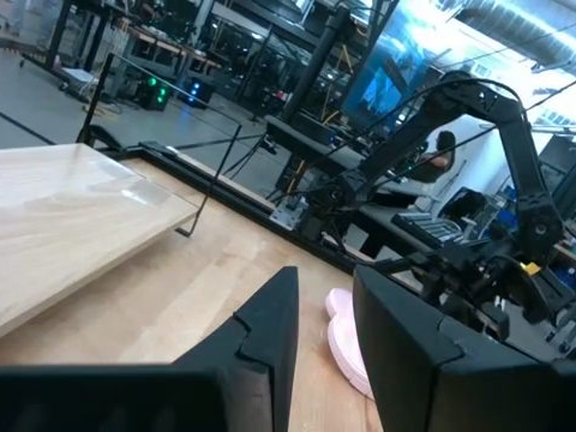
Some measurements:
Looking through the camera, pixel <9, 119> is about 267.0cm away.
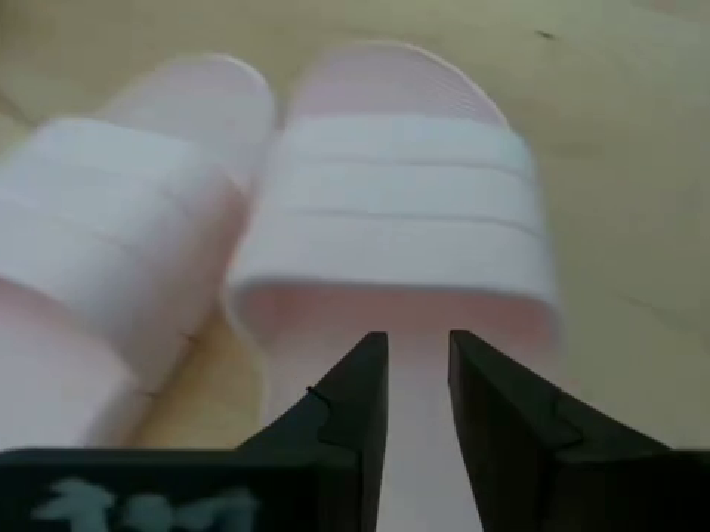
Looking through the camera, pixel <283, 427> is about 6.2cm away.
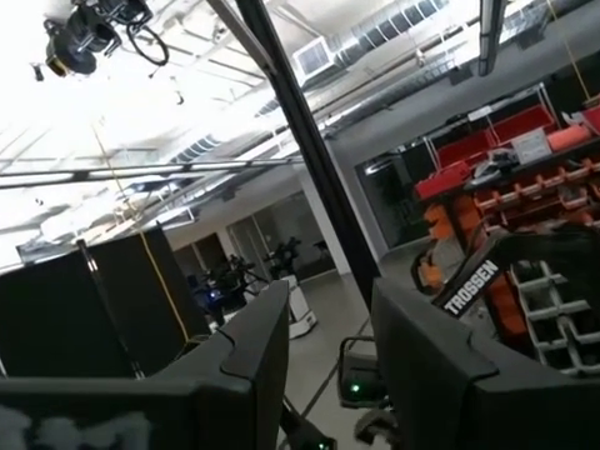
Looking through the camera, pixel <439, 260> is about 275.8cm away.
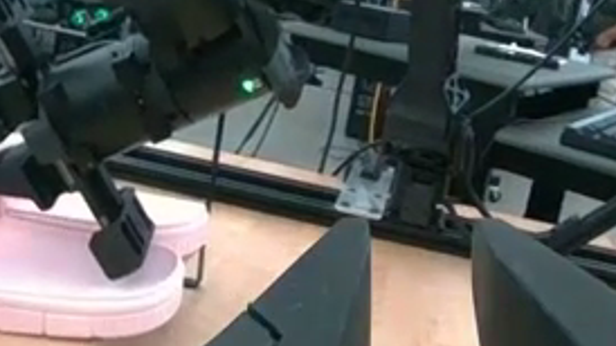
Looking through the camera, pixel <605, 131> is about 105.0cm away.
